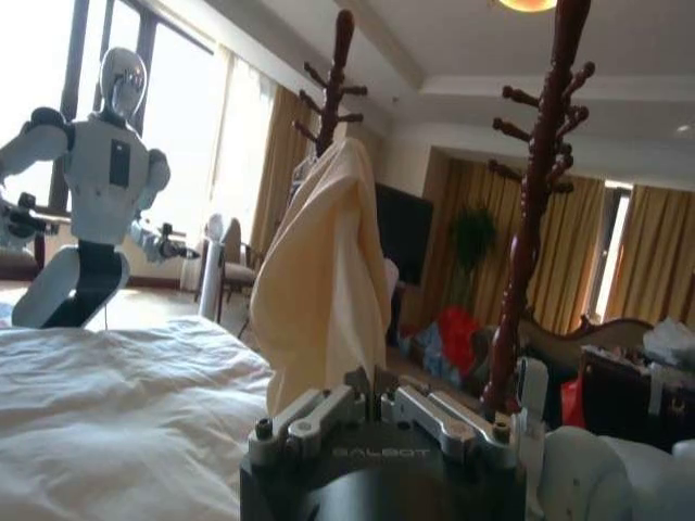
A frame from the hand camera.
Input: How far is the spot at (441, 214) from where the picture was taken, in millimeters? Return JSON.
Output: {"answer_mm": 5586}
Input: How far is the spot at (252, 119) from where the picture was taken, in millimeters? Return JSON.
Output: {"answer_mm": 4926}
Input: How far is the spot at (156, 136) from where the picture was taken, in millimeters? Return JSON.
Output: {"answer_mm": 4139}
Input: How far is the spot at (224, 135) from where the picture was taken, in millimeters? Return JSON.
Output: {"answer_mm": 4598}
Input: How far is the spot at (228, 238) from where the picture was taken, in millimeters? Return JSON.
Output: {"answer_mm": 3737}
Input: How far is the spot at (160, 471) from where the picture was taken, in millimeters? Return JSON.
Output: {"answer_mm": 768}
